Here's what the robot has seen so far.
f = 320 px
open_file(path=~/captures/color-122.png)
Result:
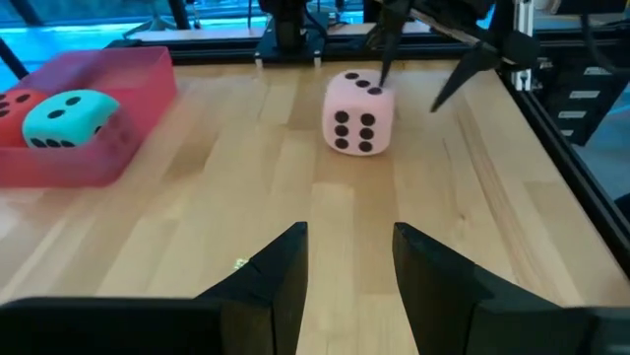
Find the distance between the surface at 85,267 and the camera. It's about 30.3 cm away.
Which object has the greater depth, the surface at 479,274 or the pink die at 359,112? That would be the pink die at 359,112.
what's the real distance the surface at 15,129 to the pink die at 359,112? About 38.5 cm, straight-line.
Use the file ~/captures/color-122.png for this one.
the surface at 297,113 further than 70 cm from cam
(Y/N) N
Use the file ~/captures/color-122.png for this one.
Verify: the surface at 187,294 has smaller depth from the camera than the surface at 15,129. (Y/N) Y
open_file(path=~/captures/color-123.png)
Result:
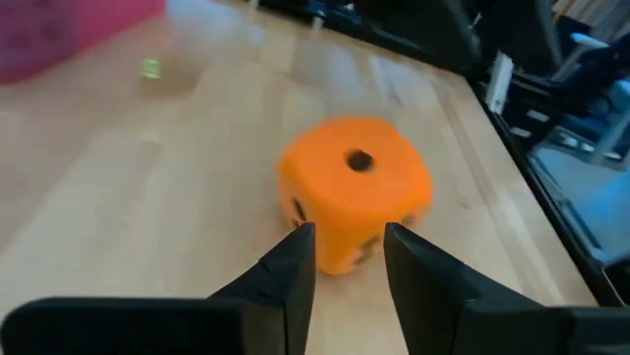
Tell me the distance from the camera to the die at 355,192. Roughly 18.7 cm.
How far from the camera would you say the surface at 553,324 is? Estimated at 3.9 cm.
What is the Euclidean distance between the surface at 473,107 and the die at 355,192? Roughly 40.4 cm.
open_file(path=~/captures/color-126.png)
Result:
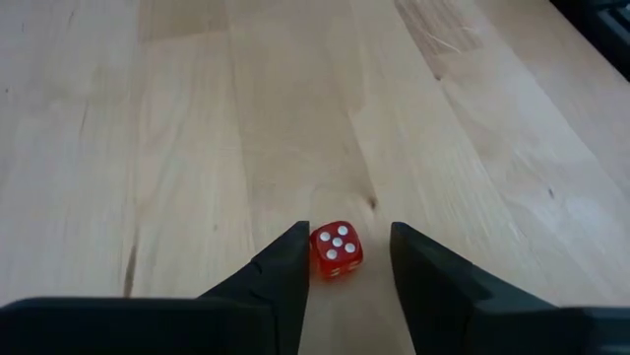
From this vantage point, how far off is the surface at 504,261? Maybe 12.5 cm.
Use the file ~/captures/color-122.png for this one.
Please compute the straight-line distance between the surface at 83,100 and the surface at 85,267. Straight line: 19.3 cm.
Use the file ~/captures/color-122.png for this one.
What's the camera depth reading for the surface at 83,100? Maybe 36.4 cm.
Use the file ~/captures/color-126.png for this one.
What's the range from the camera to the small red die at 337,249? About 11.4 cm.
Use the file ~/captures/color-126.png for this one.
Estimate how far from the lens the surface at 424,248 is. It's 8.4 cm away.
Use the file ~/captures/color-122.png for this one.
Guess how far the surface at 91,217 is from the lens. Estimated at 34.6 cm.
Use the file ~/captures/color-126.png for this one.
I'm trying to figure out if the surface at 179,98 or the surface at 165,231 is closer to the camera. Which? The surface at 165,231 is the nearer one.
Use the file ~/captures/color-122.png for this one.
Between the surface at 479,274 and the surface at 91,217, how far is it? They're about 39.8 cm apart.
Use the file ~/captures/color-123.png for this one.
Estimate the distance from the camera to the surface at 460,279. It's 6.7 cm away.
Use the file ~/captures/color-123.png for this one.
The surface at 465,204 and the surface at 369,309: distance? Approximately 17.3 cm.
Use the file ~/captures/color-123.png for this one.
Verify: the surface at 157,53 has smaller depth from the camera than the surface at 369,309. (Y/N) N
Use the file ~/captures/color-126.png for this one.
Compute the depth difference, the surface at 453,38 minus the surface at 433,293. 11.5 cm farther.
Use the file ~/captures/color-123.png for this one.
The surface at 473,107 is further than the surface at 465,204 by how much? It's 16.4 cm deeper.
